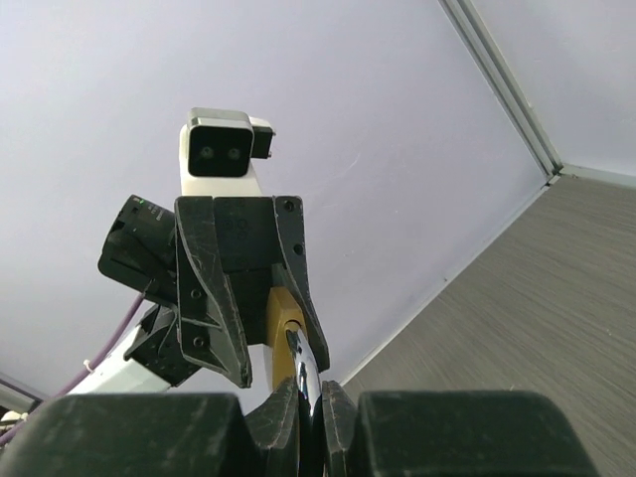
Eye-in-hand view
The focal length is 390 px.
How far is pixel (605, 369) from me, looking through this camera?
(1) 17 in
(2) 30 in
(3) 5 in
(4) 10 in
1
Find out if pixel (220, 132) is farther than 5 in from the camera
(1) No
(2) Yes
2
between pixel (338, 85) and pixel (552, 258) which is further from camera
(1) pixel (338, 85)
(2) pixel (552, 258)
1
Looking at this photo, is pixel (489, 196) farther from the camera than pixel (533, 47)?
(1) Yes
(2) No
1
